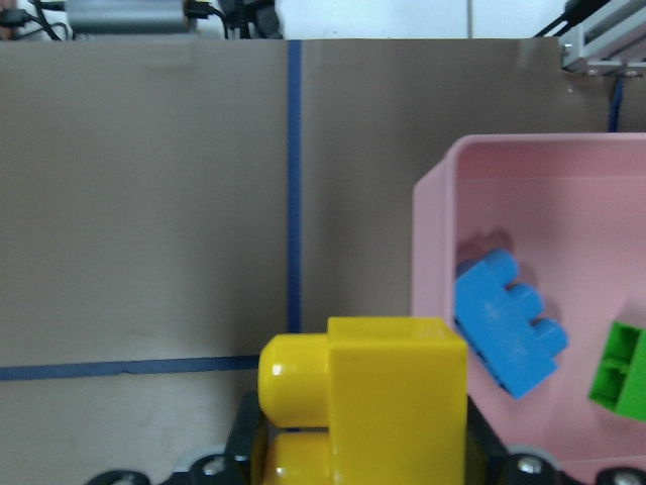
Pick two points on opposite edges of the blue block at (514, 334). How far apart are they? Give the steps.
Actual size ≈ 8.7 cm
Edges: (464, 263), (545, 377)
Apparent size = √((545 − 464)² + (377 − 263)²) = 140 px
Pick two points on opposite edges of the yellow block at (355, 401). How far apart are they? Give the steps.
Actual size ≈ 5.8 cm
Edges: (260, 401), (465, 401)
Apparent size = 465 − 260 = 205 px
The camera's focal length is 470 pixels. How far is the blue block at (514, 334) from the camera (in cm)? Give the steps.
Depth = focal length × actual size ÷ apparent size = 470 × 8.7 ÷ 140 = 29.2 cm
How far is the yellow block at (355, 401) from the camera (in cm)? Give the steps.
Depth = focal length × actual size ÷ apparent size = 470 × 5.8 ÷ 205 = 13.3 cm
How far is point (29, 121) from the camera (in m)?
0.313
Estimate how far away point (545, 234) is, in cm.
34.4
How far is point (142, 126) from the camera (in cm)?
31.9
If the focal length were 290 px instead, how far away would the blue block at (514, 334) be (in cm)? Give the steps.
Depth = focal length × actual size ÷ apparent size = 290 × 8.7 ÷ 140 = 18.0 cm
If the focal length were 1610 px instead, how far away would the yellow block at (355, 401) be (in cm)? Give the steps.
Depth = focal length × actual size ÷ apparent size = 1610 × 5.8 ÷ 205 = 45.6 cm
